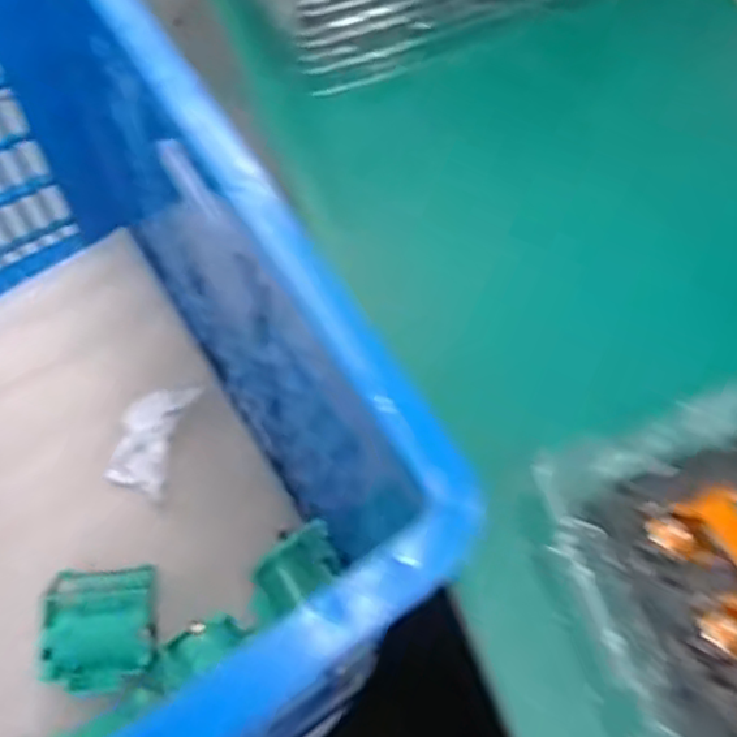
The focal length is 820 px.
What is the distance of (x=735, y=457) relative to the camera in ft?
1.079

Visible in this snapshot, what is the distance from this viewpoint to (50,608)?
2.018 ft

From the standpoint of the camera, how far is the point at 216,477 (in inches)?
29.85

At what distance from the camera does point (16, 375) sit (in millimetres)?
713

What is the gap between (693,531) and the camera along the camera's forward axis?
0.325 meters

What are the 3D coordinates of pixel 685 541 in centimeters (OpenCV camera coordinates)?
(11.5, 5.9, 31.5)

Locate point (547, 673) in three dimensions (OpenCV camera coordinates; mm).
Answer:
(68, 112, 340)

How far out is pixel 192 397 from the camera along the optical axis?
2.319 feet

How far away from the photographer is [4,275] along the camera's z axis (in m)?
0.789

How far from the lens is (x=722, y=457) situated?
0.330 m

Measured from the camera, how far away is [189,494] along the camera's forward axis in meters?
0.754
